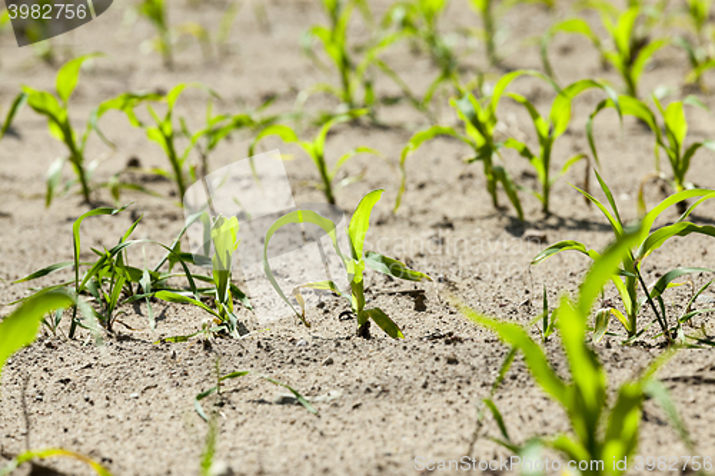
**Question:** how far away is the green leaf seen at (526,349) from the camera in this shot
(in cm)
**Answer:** approximately 50.2 centimeters

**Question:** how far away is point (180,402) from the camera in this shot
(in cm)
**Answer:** approximately 63.4 centimeters

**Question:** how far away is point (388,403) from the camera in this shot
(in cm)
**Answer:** approximately 61.6 centimeters

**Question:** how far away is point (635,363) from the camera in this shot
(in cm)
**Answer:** approximately 62.6 centimeters

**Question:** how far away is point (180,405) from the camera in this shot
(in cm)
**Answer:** approximately 63.1 centimeters

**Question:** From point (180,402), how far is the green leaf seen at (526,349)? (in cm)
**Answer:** approximately 24.1 centimeters

